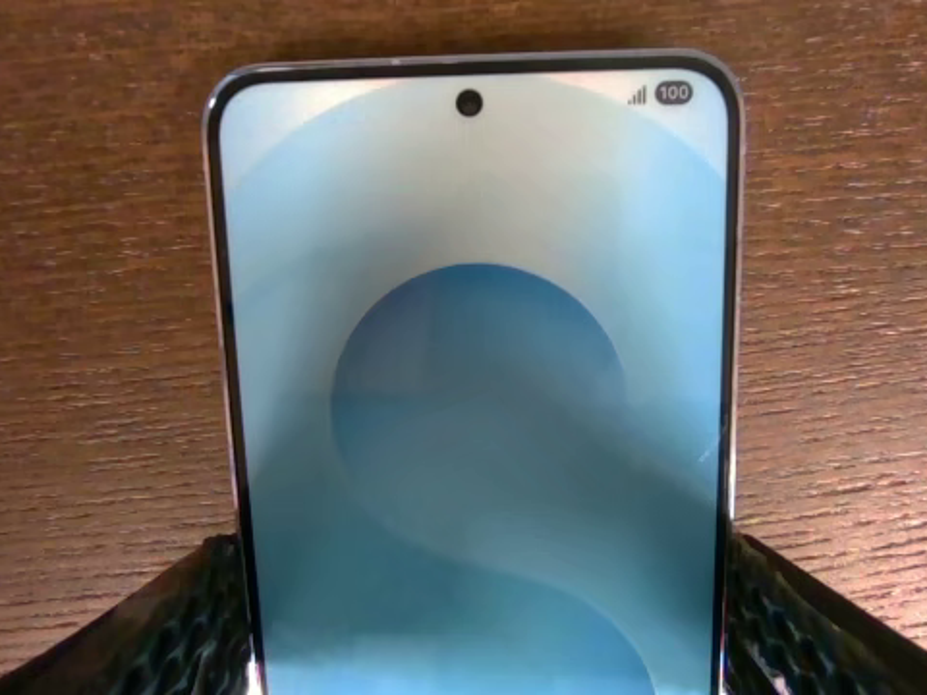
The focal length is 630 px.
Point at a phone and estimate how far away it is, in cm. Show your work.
Position in the image: (474, 205)
Opposite edges: (226, 372), (734, 372)
Apparent size = 734 - 226 = 508 px
True size ≈ 7.0 cm
Distance = focal length × true size / apparent size = 630 × 7.0 / 508 = 8.7 cm
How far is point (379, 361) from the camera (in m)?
0.086
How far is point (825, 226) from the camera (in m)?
0.092
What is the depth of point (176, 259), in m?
0.093
